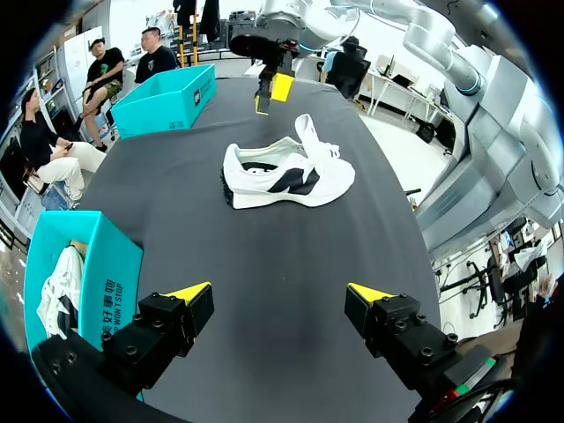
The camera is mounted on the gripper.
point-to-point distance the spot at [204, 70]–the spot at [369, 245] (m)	0.902
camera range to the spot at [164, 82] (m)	0.577
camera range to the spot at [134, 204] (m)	0.331
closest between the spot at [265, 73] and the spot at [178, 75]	spot at [265, 73]
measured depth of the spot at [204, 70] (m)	0.577
